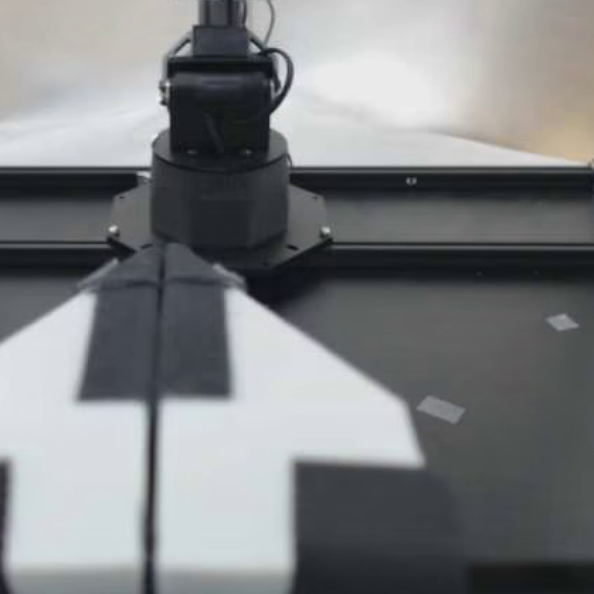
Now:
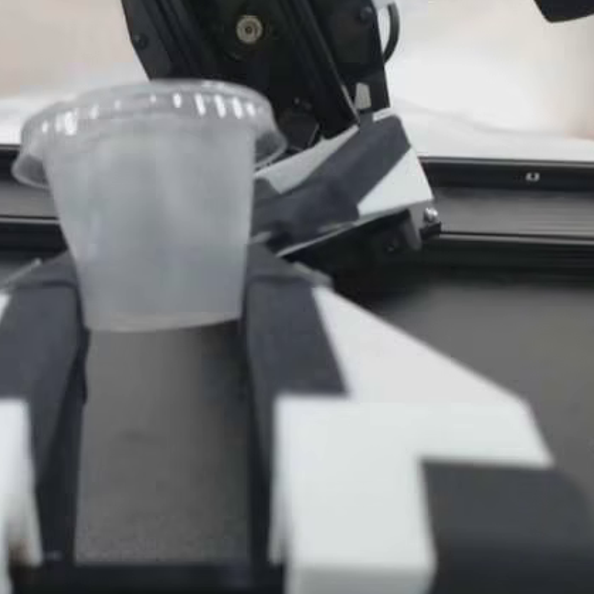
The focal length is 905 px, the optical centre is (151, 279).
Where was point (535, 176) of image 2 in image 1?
[413, 181]
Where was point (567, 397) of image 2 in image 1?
[407, 369]
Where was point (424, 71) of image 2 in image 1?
[334, 83]
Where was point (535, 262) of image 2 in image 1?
[400, 262]
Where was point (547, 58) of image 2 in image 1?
[430, 72]
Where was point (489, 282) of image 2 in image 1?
[369, 278]
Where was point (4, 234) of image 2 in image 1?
[14, 256]
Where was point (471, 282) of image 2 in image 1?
[355, 279]
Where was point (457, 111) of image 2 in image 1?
[361, 114]
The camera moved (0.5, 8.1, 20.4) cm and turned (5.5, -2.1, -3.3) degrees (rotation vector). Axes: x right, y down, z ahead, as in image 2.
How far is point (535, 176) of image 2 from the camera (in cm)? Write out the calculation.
In image 1: (413, 181)
Lens distortion: small
Without the rotation = (413, 181) rotated by (-5.5, 2.1, 3.3) degrees = (451, 284)
Parallax in y = 284 - 176 = 108 px
Pixels from centre = 284 - 279 = 5 px
Depth = (focal length * move down - pixels from centre * move ahead) / parallax = (905 * 8.1 - 5 * 20.4) / 108 = (7330.5 - 102) / 108 = 7228.5 / 108 = 66.9 cm
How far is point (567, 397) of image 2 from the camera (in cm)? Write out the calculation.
In image 1: (407, 369)
Lens distortion: small
Without the rotation = (407, 369) rotated by (-5.5, 2.1, 3.3) degrees = (439, 475)
Parallax in x = 439 - 567 = -128 px
Pixels from centre = 439 - 151 = 288 px
Depth = (focal length * move right - pixels from centre * move ahead) / parallax = (905 * 0.5 - 288 * 20.4) / (-128) = (452.5 - 5875.2) / (-128) = -5422.7 / (-128) = 42.4 cm
